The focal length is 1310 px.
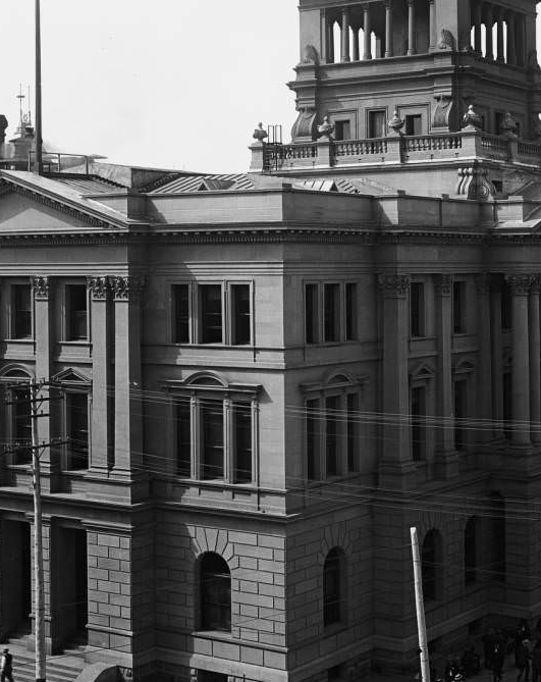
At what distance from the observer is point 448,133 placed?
55.7 m

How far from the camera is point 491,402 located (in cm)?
5297

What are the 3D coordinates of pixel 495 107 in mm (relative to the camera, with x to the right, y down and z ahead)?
(10568, -10949, 61207)

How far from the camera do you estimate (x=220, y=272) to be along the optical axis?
145 ft

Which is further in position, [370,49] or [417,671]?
[370,49]

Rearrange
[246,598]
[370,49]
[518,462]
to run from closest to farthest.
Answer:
1. [246,598]
2. [518,462]
3. [370,49]

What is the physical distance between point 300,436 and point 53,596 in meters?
10.8

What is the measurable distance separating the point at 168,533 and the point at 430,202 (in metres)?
15.8

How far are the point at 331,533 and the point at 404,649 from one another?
5289 millimetres

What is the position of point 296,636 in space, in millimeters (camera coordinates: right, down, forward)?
(860, 9596, 43297)

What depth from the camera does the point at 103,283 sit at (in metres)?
45.2

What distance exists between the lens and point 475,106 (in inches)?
2339

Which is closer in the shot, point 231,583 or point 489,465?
point 231,583

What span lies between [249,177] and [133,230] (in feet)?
25.7

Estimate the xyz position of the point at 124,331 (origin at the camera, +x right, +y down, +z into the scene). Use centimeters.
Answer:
(-499, -32, 4503)

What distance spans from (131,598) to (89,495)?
3828 millimetres

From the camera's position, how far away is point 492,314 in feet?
174

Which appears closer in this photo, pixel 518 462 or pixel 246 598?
pixel 246 598

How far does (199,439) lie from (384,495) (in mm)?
7439

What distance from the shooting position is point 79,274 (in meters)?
45.8

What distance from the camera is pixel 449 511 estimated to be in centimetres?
5010

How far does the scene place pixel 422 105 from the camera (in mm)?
59456

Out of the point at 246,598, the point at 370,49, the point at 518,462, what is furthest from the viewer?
the point at 370,49
